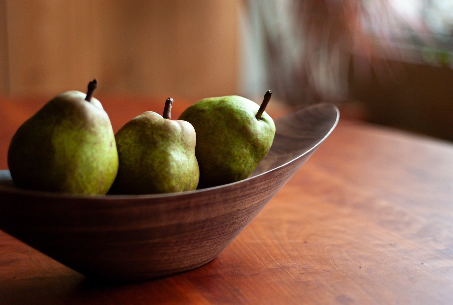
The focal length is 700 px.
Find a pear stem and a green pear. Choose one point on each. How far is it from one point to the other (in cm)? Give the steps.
Pear stem: at (263, 104), depth ≈ 53.4 cm
Green pear: at (65, 147), depth ≈ 43.0 cm
Difference across the image ≈ 13.2 cm
Depth difference = 53.4 − 43.0 = 10.4 cm
Distance = √(difference across the image² + depth difference²) = √(13.2² + 10.4²) = 16.8 cm
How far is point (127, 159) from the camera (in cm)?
47.0
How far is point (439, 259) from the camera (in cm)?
54.1
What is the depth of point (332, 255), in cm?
53.9
